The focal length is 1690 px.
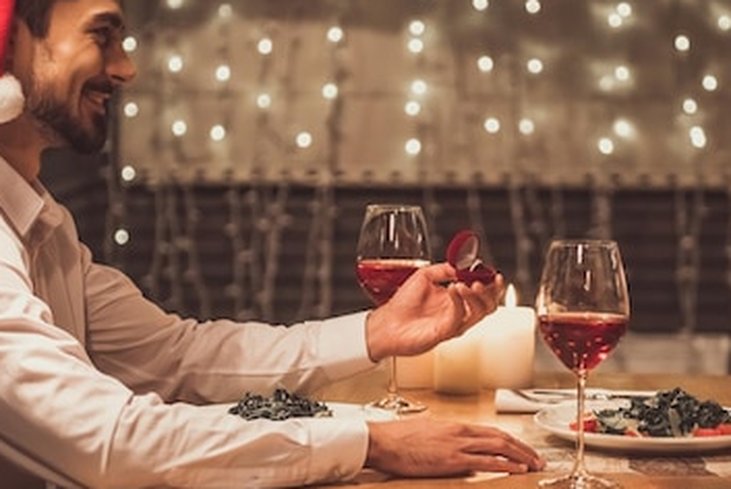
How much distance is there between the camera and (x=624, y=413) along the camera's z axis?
216 centimetres

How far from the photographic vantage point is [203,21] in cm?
625

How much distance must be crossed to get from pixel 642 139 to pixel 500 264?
0.71 m

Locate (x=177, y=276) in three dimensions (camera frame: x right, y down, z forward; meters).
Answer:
(-0.70, 0.12, 6.38)

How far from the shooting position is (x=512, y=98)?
618 cm

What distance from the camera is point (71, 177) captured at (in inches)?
235

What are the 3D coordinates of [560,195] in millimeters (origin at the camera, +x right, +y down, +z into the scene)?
(725, -182, 6283)

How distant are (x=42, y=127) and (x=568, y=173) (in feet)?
13.3

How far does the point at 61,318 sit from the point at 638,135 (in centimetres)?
408

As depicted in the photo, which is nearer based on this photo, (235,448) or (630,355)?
(235,448)

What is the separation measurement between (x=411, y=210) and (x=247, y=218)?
3966 mm

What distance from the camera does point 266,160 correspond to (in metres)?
6.32

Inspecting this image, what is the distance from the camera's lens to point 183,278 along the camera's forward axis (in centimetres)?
643

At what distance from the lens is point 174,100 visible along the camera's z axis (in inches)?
249

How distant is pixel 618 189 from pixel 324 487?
450 cm

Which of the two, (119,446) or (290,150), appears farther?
(290,150)

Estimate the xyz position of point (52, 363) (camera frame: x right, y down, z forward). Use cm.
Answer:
(-35, 13, 191)

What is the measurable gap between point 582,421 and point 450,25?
4.30 m

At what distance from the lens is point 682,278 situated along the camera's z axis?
6.32 metres

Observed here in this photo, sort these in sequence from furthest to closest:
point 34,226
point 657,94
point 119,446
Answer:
1. point 657,94
2. point 34,226
3. point 119,446

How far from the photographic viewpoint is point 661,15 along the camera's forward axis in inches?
242

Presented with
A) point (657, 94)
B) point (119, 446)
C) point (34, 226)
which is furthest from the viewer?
point (657, 94)

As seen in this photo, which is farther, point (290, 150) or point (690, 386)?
point (290, 150)
